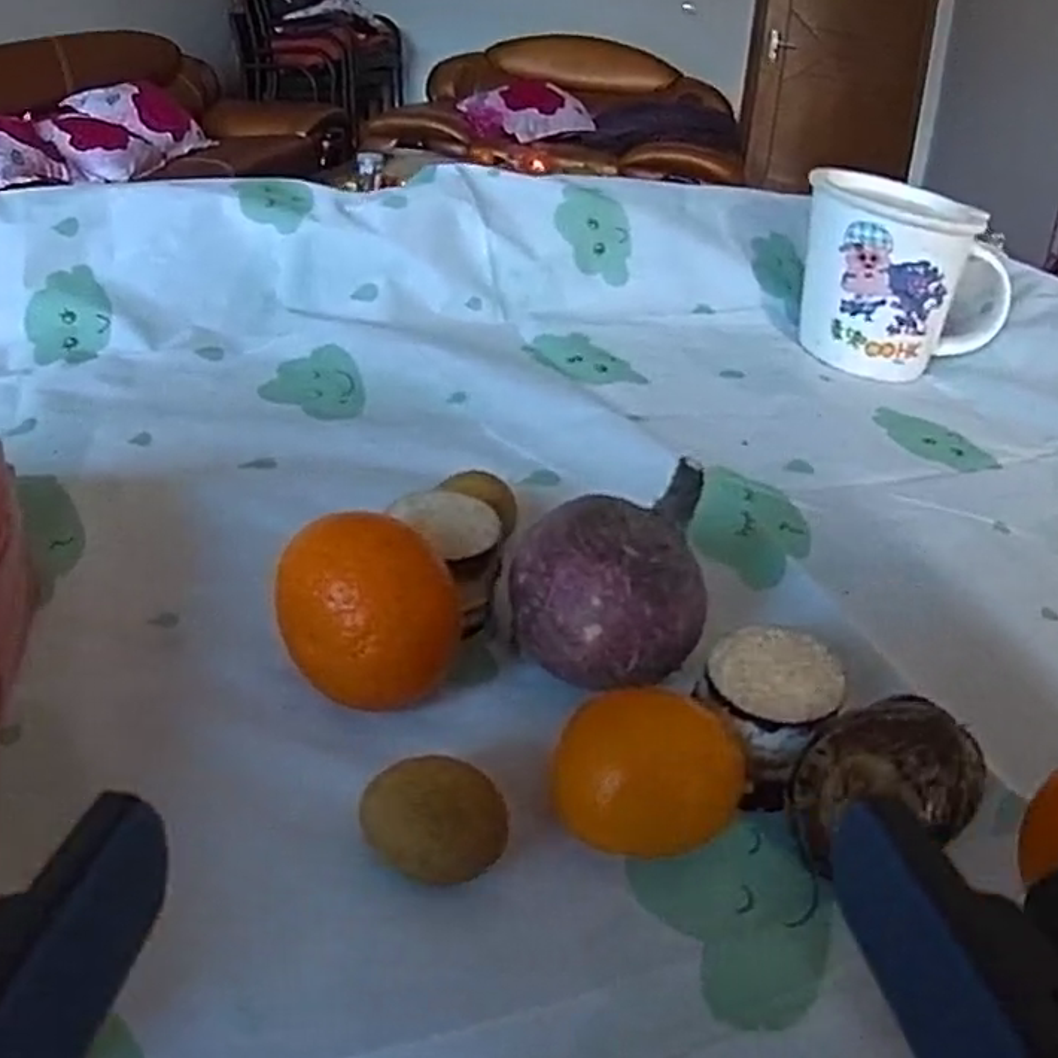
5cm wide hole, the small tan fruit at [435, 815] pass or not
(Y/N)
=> Y
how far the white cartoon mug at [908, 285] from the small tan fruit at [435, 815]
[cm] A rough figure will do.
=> 37cm
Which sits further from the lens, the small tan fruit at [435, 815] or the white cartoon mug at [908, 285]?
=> the white cartoon mug
